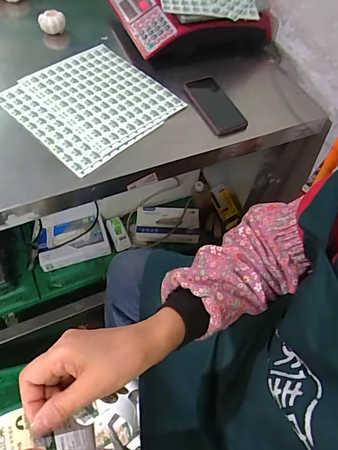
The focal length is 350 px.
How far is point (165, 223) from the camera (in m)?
1.20
